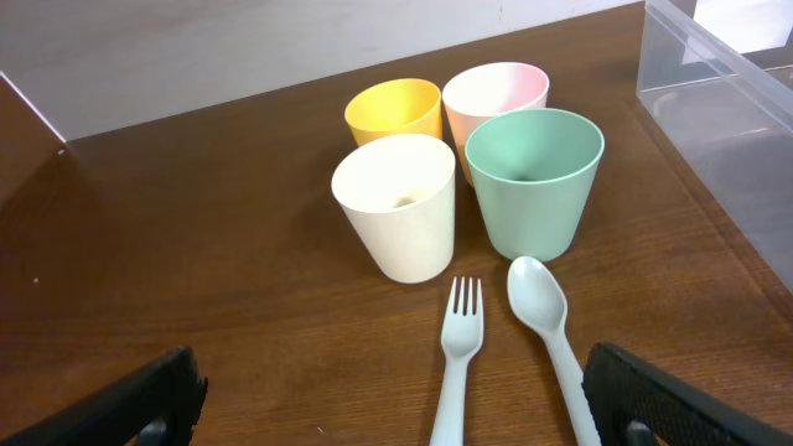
Query: Suppose a toy car drives from the container at (714, 93) straight to the photo's left side. Does it have to cross the middle of the photo?
Result: yes
Query: Splitting the image down the middle, would the left piece hold more or less of the container at (714, 93) than the right piece?
Result: less
